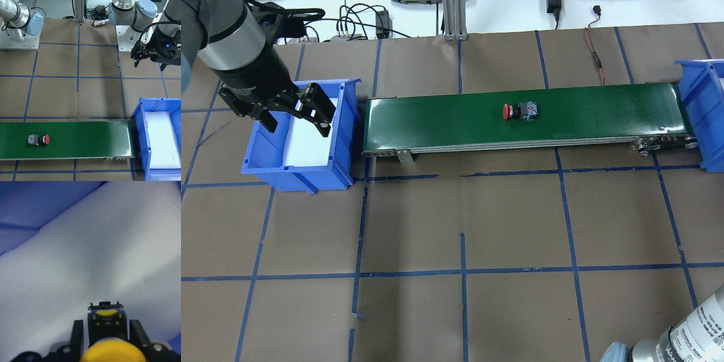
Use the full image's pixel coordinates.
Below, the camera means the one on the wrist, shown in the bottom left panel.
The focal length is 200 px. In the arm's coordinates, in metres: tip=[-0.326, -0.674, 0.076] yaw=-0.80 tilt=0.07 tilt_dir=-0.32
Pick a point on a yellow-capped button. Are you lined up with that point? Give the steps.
Yellow-capped button: pixel (107, 351)
Where the gripper would land: (98, 307)
Gap right in the image ≈ -0.006 m (measured in the arm's xy plane; from this camera angle, the point appears right of the landing spot)
Gap up in the image ≈ 0.010 m (measured in the arm's xy plane; from this camera angle, the point appears below the landing spot)
Image right, in the arm's axes = (cos(yaw), sin(yaw)) = (cos(-0.80), sin(-0.80)) = (0.697, -0.717)
Image up, in the arm's axes = (-sin(yaw), cos(yaw)) = (0.717, 0.697)
Move = gap right * image right + gap up * image up = -0.006 * (0.697, -0.717) + 0.010 * (0.717, 0.697) = (0.003, 0.011) m
Goal = tip + move = (-0.326, -0.674) + (0.003, 0.011) = (-0.323, -0.663) m
Length of the move = sqrt(0.003^2 + 0.011^2) = 0.011 m
Lined up (within 0.02 m)? 0.011 < 0.02, so yes
